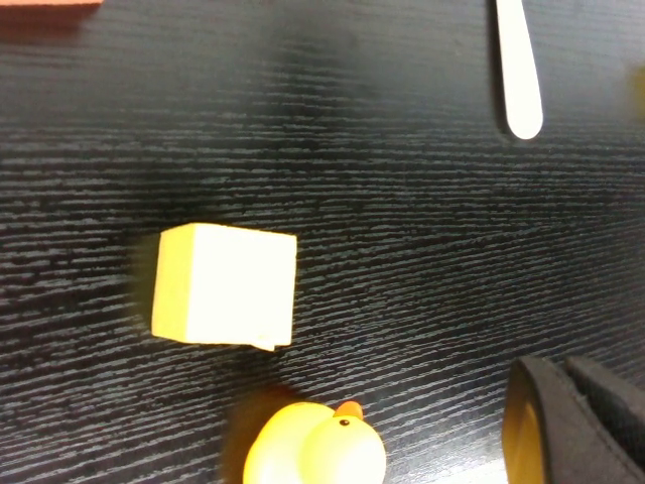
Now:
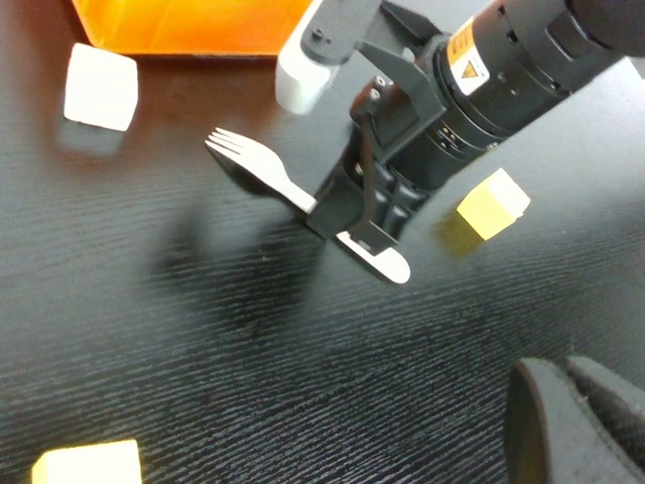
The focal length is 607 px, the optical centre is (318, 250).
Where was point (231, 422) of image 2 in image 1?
[379, 241]
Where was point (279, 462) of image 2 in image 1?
[419, 299]
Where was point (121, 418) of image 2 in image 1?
[266, 202]
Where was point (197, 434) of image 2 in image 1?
[342, 243]
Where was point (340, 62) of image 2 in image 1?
out of view
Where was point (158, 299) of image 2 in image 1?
[330, 69]
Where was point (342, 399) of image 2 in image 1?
[499, 249]
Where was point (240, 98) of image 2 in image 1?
out of view
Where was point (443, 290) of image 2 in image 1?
[638, 155]
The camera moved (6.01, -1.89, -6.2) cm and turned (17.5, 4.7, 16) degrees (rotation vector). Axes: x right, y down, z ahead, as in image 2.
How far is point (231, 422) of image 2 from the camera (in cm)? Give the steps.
Match in image 1: (379, 241)
Lens distortion: small
Corrected for the turn = (379, 241) rotated by (-17.5, -4.7, -16) degrees = (352, 418)
Disparity in x = 352 − 231 = 121 px
Pixels from centre = 352 − 318 = 34 px
Depth = (focal length × move right − pixels from centre × move ahead) ÷ disparity = (607 × 6.01 − 34 × (-6.2)) ÷ 121 = (3648.07 − (-210.8)) ÷ 121 = 3858.87 ÷ 121 = 31.9 cm
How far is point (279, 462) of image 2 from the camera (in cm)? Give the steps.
Match in image 1: (419, 299)
Lens distortion: small
Corrected for the turn = (419, 299) rotated by (-17.5, -4.7, -16) degrees = (411, 467)
Disparity in x = 411 − 279 = 132 px
Pixels from centre = 411 − 318 = 93 px
Depth = (focal length × move right − pixels from centre × move ahead) ÷ disparity = (607 × 6.01 − 93 × (-6.2)) ÷ 132 = (3648.07 − (-576.6)) ÷ 132 = 4224.67 ÷ 132 = 32.0 cm
